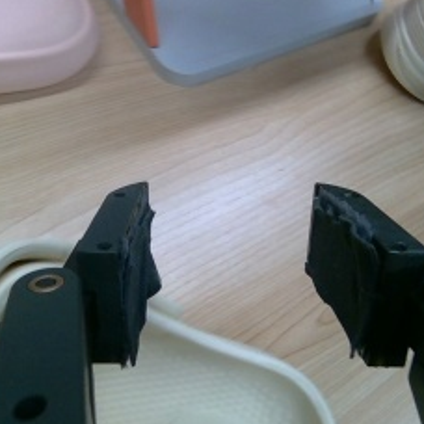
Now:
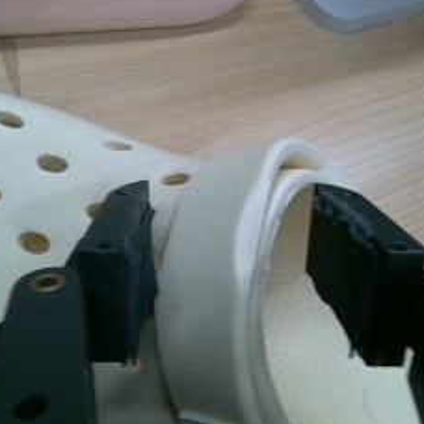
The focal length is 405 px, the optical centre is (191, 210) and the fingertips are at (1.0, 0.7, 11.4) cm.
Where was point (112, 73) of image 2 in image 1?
out of view
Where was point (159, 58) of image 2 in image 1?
[7, 123]
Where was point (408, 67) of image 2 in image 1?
[248, 114]
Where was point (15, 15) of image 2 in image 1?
out of view
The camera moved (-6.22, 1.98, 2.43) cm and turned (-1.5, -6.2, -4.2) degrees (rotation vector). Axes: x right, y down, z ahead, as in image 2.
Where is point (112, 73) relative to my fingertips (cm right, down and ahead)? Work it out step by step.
Match in image 1: out of view, so can't triangulate
Depth ≈ 21.9 cm
Right of the camera = (x - centre x) * depth / focal length = (112 - 191) * 21.9 / 405 = -4.3 cm
Down from the camera = (y - centre y) * depth / focal length = (73 - 210) * 21.9 / 405 = -7.4 cm
From the fingertips = (right, down, depth) - fingertips = (-4.3, -7.4, 21.9) - (1.0, 0.7, 11.4) = (-5.3, -8.1, 10.5) cm
Between the fingers? no
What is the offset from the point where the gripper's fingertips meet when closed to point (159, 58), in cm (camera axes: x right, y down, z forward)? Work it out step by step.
Match in image 1: (7, 123)
Lens distortion: small
With the camera's turn undone = (7, 123) rotated by (1.5, 6.2, 4.2) degrees = (63, 104)
Shift in x = 63 - 159 = -96 px
Pixels from centre = 63 - 191 = -128 px
Depth = (focal length * move right - pixels from centre * move ahead) / shift = (405 * (-6.22) - (-128) * 2.43) / (-96) = (-2519.1 - (-311.04)) / (-96) = -2208.06 / (-96) = 23.0 cm
Right of the camera = (x - centre x) * depth / focal length = (159 - 191) * 23.0 / 405 = -1.8 cm
Down from the camera = (y - centre y) * depth / focal length = (58 - 210) * 23.0 / 405 = -8.6 cm
From the fingertips = (right, down, depth) - fingertips = (-1.8, -8.6, 23.0) - (1.0, 0.7, 11.4) = (-2.8, -9.3, 11.6) cm
Between the fingers? no
